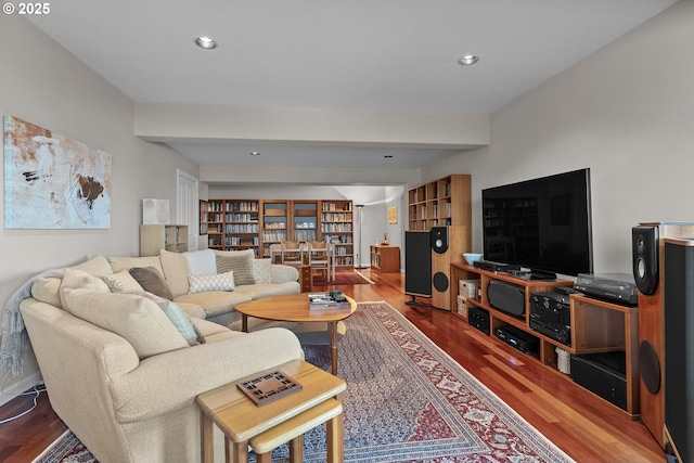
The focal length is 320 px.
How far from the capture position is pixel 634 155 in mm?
2322

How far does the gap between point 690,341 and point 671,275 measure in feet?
0.96

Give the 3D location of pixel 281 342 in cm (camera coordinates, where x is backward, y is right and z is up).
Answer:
(-147, -30, -51)

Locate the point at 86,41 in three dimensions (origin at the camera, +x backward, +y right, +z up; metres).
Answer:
(-2.43, -1.98, 1.44)

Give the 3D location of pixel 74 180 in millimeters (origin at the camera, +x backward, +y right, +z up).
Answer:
(-2621, -2228, 416)

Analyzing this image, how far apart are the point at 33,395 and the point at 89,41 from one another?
2.57 metres

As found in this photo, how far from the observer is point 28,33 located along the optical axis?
2.20 meters

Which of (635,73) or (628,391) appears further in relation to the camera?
(635,73)

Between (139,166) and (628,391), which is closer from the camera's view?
(628,391)

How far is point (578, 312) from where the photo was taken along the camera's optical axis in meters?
2.27

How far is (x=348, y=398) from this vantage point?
82.6 inches

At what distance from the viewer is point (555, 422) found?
5.99 ft

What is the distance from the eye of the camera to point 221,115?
369 centimetres

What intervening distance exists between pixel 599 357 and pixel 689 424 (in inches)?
37.5

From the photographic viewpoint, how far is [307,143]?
4.00 m

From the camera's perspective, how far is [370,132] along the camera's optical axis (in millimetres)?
3920

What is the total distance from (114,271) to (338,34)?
275cm

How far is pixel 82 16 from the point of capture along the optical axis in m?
2.14

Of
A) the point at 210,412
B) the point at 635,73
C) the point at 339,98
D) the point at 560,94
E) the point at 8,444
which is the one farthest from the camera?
the point at 339,98

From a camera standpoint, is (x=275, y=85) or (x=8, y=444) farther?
(x=275, y=85)

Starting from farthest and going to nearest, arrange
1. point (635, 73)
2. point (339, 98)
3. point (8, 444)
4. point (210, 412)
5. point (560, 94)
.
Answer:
point (339, 98), point (560, 94), point (635, 73), point (8, 444), point (210, 412)

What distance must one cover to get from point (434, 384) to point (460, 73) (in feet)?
8.75

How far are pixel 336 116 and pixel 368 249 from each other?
19.7ft
